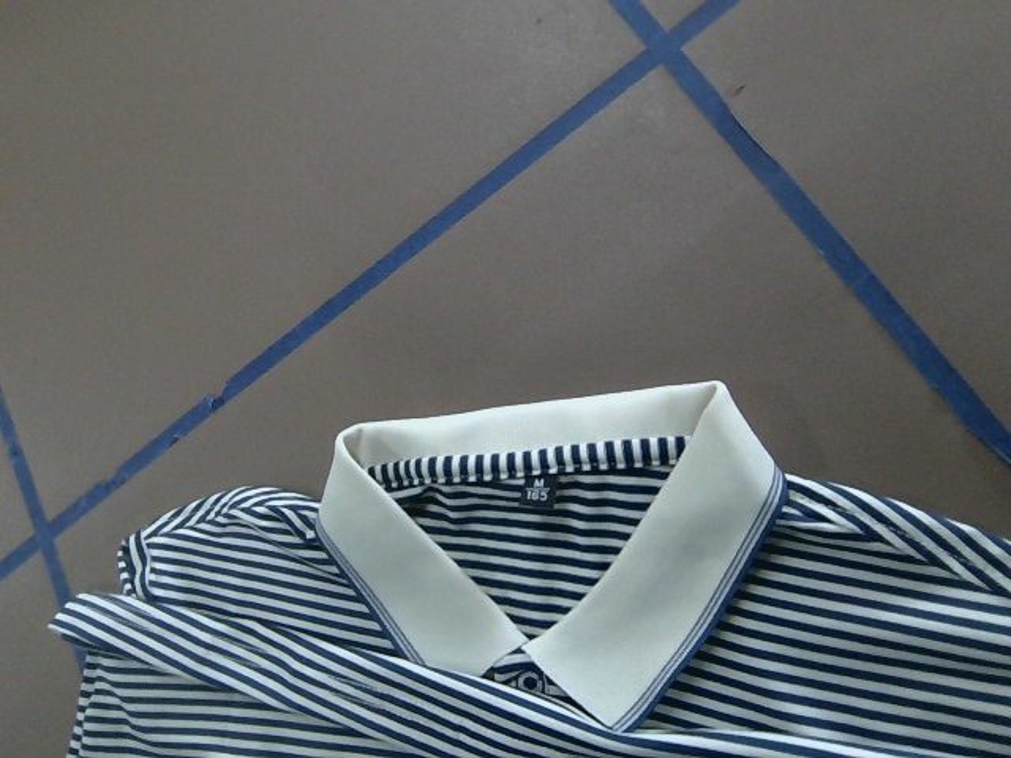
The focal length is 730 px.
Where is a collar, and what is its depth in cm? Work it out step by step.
Position in the image: (620, 648)
Opposite edges: (364, 592), (759, 544)
Apparent span = sqrt((759 - 364)^2 + (592 - 544)^2) = 398 px
Actual span ≈ 15.5 cm
Depth = focal length * actual span / apparent span = 730 * 15.5 / 398 = 28.4 cm
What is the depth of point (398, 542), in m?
0.29
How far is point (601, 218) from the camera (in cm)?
31.0
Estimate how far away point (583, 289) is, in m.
0.31
